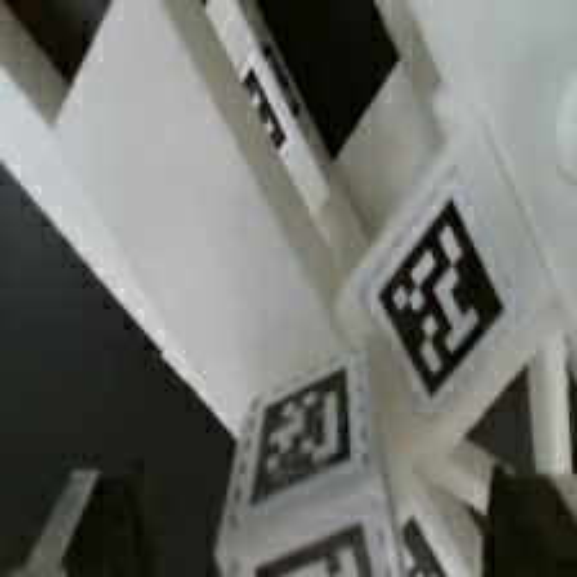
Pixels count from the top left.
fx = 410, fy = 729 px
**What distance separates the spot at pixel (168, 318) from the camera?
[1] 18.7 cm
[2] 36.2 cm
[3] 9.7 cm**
[3] 9.7 cm

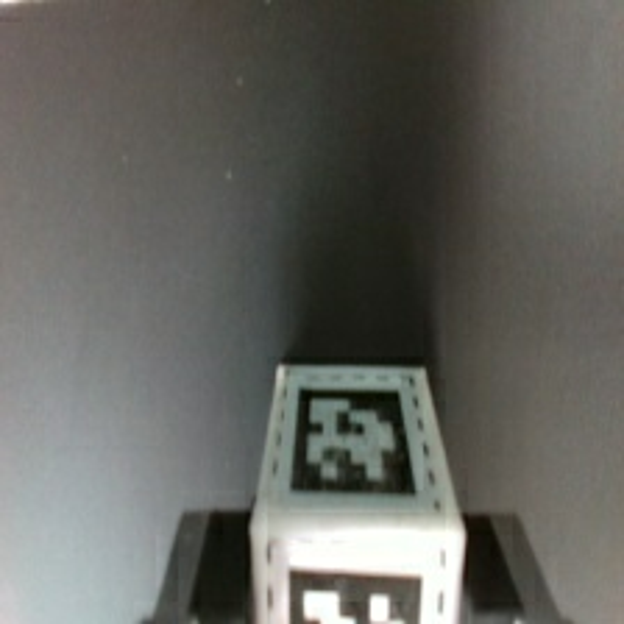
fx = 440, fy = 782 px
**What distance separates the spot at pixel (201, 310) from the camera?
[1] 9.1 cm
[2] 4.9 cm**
[1] 9.1 cm

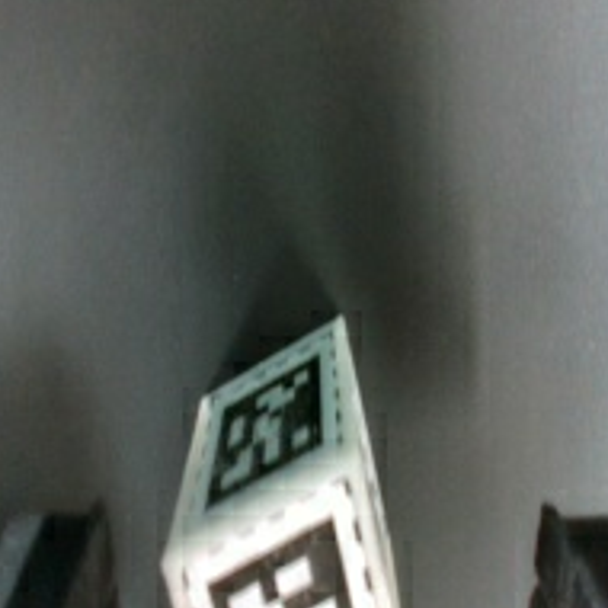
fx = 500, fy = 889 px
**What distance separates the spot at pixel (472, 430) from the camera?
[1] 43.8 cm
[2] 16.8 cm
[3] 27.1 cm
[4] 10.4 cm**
[4] 10.4 cm

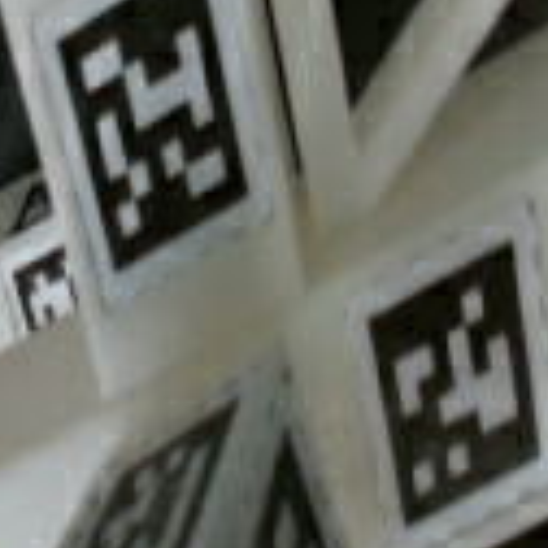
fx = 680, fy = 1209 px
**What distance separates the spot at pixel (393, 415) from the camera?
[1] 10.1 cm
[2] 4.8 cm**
[1] 10.1 cm

